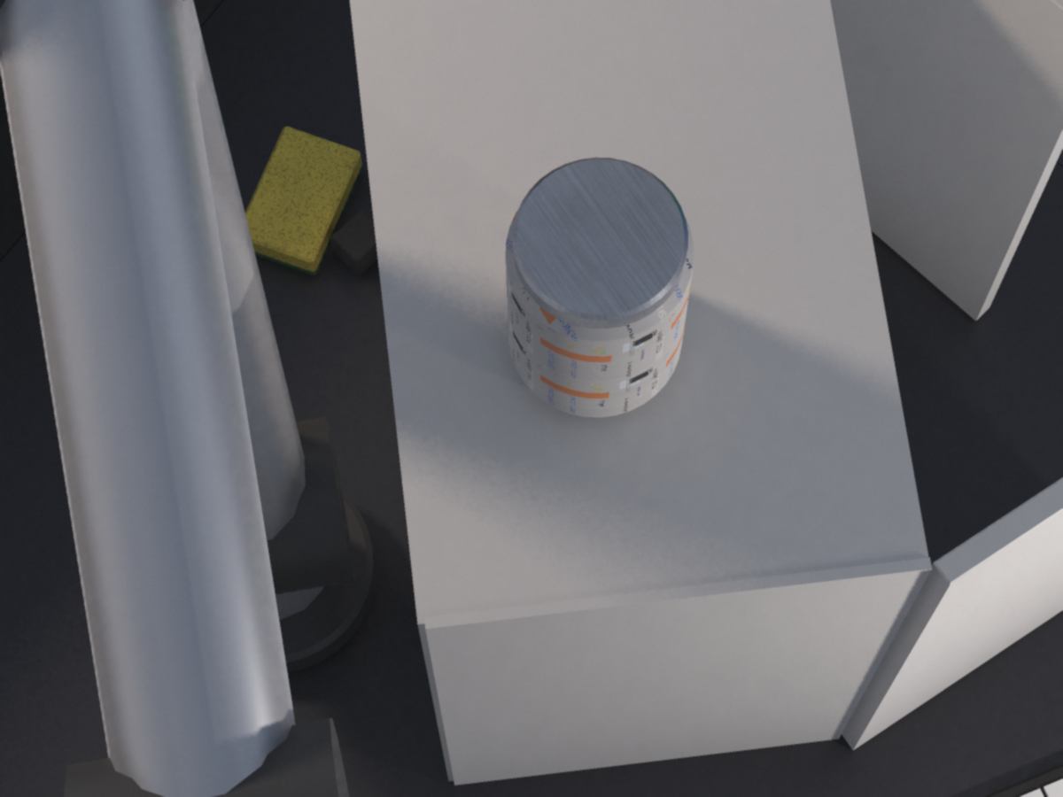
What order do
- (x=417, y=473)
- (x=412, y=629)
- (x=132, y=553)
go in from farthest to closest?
(x=412, y=629) > (x=417, y=473) > (x=132, y=553)

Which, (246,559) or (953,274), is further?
(953,274)

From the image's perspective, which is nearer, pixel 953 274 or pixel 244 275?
pixel 244 275

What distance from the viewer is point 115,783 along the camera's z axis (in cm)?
105.7

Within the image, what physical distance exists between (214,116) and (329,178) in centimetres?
56.5

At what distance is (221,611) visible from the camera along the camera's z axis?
1.05 meters

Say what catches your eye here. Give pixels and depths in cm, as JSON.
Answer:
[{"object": "jar", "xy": [598, 286], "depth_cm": 117.2}]

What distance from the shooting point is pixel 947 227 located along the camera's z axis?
168.5cm

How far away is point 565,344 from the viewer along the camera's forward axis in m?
1.20

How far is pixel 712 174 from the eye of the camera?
52.73 inches

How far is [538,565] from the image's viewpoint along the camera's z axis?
1.27 metres

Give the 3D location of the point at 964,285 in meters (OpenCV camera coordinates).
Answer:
(0.293, -0.076, 1.734)

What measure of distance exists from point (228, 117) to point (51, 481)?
29.1cm

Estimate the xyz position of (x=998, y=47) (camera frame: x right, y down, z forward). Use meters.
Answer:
(0.265, -0.199, 1.454)

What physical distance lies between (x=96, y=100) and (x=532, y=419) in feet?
1.10

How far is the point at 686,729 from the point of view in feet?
5.19

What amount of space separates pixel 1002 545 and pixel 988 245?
426 mm

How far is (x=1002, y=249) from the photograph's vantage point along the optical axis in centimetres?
164.6
